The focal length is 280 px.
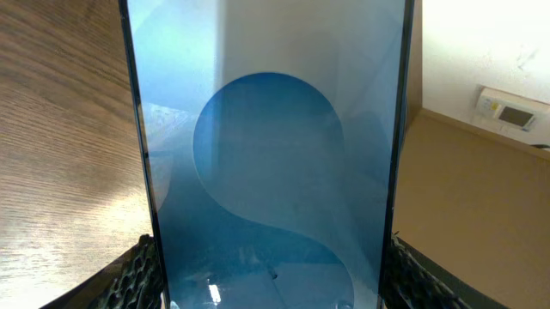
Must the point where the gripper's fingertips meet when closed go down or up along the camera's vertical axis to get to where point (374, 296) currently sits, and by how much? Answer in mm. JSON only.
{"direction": "down", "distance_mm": 19}

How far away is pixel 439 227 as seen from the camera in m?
0.797

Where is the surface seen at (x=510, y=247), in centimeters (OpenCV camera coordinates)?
(61.1, 24.2, 72.0)

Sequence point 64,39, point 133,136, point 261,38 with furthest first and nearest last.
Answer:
point 133,136 > point 64,39 > point 261,38

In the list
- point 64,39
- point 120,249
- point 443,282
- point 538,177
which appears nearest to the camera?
point 443,282

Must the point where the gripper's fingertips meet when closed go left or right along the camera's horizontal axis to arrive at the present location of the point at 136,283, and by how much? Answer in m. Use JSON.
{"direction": "left", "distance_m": 0.037}

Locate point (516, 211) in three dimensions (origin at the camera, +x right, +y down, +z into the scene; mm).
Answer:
(637, 150, 729)

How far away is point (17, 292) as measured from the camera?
0.210 m

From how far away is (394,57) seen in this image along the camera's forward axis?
0.089 meters

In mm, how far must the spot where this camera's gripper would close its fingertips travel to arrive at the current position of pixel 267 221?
11

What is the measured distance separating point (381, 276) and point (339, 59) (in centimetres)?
7.5

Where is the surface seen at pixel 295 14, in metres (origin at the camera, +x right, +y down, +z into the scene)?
(0.006, -0.043, 0.084)

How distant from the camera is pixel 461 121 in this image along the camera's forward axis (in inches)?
33.04

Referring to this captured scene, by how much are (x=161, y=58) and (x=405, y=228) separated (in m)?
0.897

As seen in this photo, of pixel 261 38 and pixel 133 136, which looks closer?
pixel 261 38

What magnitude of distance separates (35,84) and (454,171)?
93.4cm

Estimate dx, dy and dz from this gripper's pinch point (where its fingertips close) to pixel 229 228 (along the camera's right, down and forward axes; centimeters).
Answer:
(-1.5, -0.8, 0.2)

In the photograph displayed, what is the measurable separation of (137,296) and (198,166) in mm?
41

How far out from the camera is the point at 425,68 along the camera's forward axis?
0.700 meters

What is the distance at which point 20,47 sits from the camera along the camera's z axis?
150 mm

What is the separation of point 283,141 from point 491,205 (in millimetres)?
896

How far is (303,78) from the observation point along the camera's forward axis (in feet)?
0.292

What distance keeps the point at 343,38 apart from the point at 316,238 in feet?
0.221

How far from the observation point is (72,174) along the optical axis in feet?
0.654

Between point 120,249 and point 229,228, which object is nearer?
point 229,228

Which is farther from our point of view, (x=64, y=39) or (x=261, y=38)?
(x=64, y=39)

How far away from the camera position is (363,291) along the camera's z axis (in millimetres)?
103
